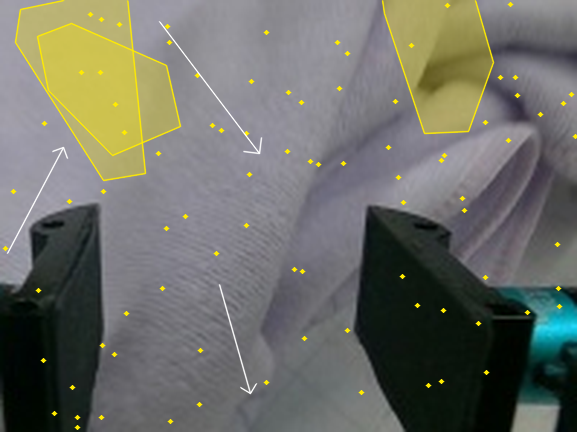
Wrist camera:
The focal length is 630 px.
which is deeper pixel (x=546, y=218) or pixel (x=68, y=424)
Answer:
Pixel (x=546, y=218).
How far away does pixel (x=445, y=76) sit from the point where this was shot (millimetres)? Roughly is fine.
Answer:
188mm.
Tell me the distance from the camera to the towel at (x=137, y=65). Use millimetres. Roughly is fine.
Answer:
227mm.
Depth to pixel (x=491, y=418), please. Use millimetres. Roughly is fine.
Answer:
80mm.
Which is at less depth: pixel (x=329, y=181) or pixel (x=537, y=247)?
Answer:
Pixel (x=329, y=181).
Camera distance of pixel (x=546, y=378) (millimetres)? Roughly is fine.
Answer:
83mm.
